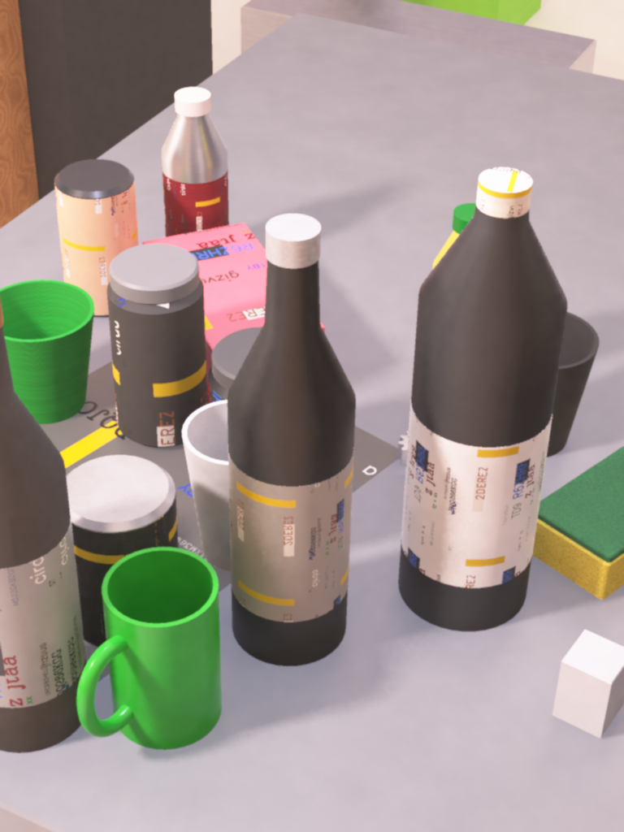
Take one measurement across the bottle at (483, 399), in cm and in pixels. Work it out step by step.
True span: about 8.6 cm
Endpoints: (412, 389), (552, 409)
Apparent span = sqrt((552 - 412)^2 + (409 - 389)^2) = 141 px
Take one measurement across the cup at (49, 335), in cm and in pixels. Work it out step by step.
True span: about 11.2 cm
Endpoints: (45, 280), (57, 421)
Apparent span = sqrt((57 - 45)^2 + (421 - 280)^2) = 142 px
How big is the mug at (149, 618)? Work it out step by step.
True span: about 12.2 cm
Endpoints: (149, 548), (149, 747)
Apparent span = 747 - 548 = 199 px
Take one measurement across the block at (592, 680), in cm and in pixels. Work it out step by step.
True span: about 5.7 cm
Endpoints: (572, 724), (611, 642)
Apparent span = sqrt((611 - 572)^2 + (724 - 642)^2) = 91 px
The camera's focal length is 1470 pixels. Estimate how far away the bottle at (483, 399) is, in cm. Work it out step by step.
Distance = focal length * true span / apparent span = 1470 * 8.6 / 141 = 89.7 cm
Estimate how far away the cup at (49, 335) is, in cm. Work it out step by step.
Distance = focal length * true span / apparent span = 1470 * 11.2 / 142 = 115.9 cm
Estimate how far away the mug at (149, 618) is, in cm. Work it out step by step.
Distance = focal length * true span / apparent span = 1470 * 12.2 / 199 = 90.1 cm
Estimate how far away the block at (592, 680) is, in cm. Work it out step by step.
Distance = focal length * true span / apparent span = 1470 * 5.7 / 91 = 92.1 cm
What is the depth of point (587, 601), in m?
1.00
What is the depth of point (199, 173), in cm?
125.1
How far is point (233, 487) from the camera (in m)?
0.89
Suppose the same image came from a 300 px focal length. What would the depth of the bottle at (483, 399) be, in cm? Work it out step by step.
Distance = focal length * true span / apparent span = 300 * 8.6 / 141 = 18.3 cm
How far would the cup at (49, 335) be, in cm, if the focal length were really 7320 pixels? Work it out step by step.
Distance = focal length * true span / apparent span = 7320 * 11.2 / 142 = 577.4 cm
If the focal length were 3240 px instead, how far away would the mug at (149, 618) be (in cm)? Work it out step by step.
Distance = focal length * true span / apparent span = 3240 * 12.2 / 199 = 198.6 cm
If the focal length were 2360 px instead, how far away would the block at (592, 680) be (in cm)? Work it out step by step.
Distance = focal length * true span / apparent span = 2360 * 5.7 / 91 = 147.8 cm
